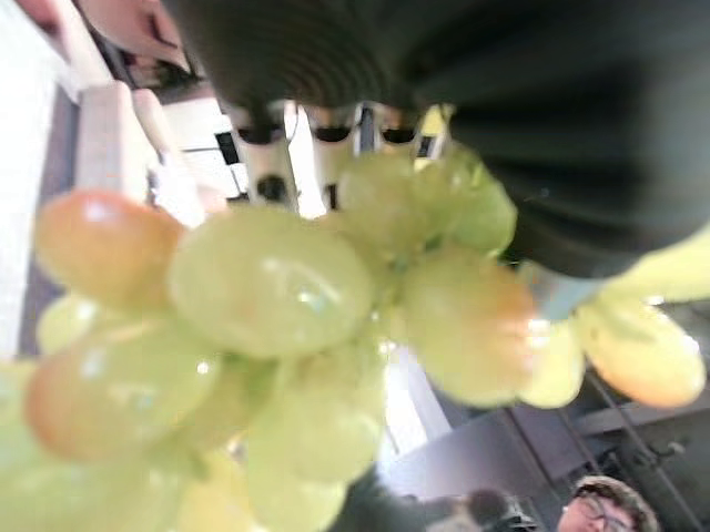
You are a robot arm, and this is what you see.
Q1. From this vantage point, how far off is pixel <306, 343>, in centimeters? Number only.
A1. 6.5

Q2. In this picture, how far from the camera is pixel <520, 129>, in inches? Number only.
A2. 2.1

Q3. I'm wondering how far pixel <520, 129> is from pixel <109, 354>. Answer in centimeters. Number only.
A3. 7.9

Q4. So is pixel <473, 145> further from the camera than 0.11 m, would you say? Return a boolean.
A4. false

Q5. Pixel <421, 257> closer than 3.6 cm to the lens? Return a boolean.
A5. false

